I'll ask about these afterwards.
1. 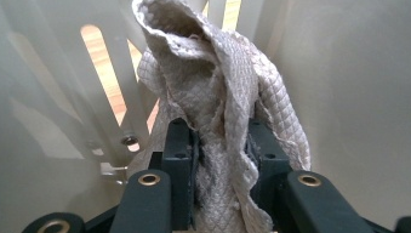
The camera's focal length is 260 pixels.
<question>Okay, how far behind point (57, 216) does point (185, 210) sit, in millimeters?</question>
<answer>20</answer>
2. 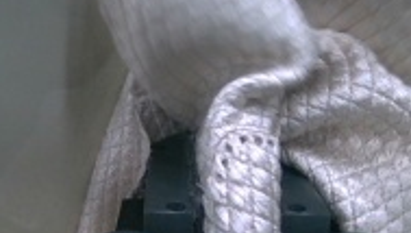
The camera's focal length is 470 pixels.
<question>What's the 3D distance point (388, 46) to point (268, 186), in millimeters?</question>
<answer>39</answer>
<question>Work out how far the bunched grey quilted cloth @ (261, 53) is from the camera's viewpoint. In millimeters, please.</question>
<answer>88</answer>
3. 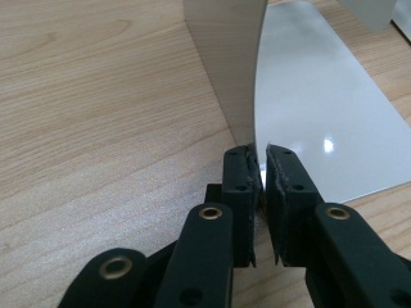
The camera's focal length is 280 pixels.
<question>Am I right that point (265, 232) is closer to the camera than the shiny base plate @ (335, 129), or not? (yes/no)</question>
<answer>Yes</answer>
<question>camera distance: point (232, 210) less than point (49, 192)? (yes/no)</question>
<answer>Yes</answer>
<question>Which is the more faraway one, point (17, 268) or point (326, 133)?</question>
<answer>point (326, 133)</answer>
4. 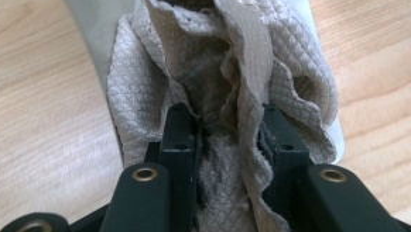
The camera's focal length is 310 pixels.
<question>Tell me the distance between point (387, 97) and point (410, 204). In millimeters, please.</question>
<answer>44</answer>
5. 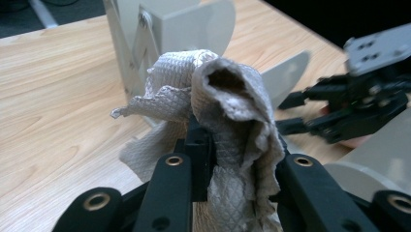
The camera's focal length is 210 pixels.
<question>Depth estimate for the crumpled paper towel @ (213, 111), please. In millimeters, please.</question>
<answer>82</answer>
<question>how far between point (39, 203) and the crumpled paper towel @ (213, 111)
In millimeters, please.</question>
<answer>216</answer>
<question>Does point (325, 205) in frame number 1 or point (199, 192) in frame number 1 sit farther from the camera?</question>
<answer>point (199, 192) in frame number 1</answer>
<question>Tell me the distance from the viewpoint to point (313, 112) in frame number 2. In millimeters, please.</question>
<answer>87</answer>
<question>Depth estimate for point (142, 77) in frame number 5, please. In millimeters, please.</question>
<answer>200</answer>
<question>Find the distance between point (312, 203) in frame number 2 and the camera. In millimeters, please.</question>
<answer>78</answer>
